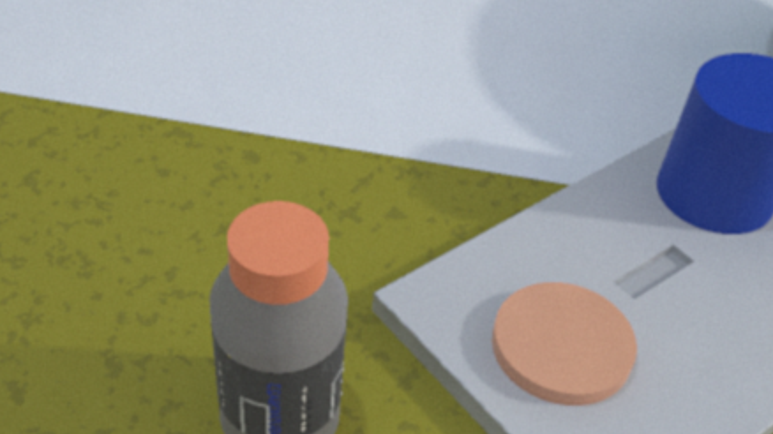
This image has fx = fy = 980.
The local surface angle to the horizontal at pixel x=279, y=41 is 0 degrees.
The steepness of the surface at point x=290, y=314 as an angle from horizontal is 65 degrees.
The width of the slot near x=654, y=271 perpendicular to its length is 1 centimetre.
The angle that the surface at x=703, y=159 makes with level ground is 90 degrees.
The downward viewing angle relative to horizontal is 46 degrees.
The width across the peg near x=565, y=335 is 5 centimetres.
